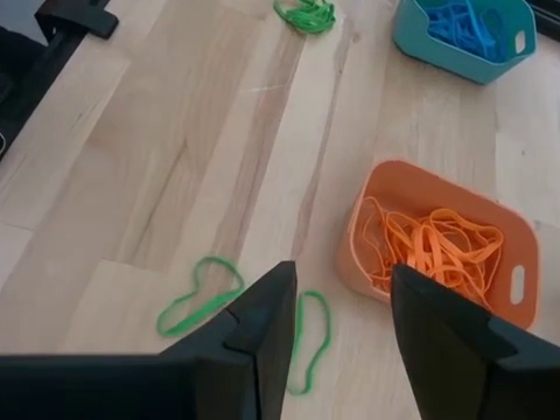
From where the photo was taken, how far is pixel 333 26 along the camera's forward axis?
1.360ft

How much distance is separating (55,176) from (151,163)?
0.07m

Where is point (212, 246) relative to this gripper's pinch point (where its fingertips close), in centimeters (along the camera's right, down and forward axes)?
(-7.0, 0.9, 18.6)

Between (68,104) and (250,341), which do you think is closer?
(250,341)

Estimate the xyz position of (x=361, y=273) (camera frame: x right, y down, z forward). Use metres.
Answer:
(0.056, 0.043, 0.255)

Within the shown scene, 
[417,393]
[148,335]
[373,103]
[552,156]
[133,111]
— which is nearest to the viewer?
[417,393]

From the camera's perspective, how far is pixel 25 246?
26.7 centimetres

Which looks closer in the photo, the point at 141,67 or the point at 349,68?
the point at 141,67

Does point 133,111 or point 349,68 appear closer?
point 133,111

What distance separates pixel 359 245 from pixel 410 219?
47mm

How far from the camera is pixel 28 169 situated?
28.7 cm

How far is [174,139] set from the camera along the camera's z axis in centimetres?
32.2

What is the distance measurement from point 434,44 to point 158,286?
364 millimetres

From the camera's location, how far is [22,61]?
320 mm

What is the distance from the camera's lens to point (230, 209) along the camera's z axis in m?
0.31

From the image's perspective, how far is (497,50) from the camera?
41.8cm

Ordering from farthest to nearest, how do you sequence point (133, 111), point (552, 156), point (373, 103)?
point (552, 156) > point (373, 103) > point (133, 111)

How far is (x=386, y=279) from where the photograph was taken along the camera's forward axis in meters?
0.29

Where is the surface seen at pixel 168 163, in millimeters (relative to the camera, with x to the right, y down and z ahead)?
(-88, -37, 312)

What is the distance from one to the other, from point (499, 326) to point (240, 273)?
0.24m

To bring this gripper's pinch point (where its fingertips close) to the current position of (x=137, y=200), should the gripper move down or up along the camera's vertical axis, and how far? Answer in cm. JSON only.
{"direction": "up", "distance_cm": 2.7}

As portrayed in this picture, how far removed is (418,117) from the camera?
391mm

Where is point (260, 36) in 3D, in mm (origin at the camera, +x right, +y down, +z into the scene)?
(-19, -175, 386)

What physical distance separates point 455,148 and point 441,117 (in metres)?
0.04

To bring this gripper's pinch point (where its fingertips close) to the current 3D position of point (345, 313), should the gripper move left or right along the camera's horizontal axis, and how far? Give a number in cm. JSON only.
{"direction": "right", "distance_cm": 3.3}

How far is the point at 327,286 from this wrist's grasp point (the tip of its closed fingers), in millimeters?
198

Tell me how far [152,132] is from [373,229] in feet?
0.65
